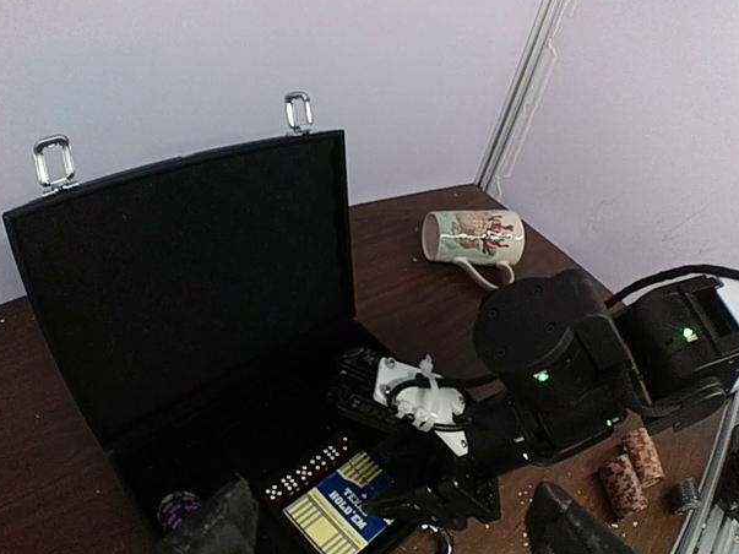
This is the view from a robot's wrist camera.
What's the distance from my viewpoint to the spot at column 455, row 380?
27.4 cm or so.
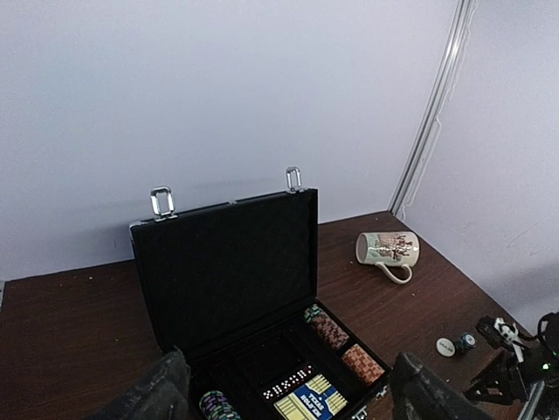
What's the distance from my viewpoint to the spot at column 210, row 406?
31.9 cm or so.
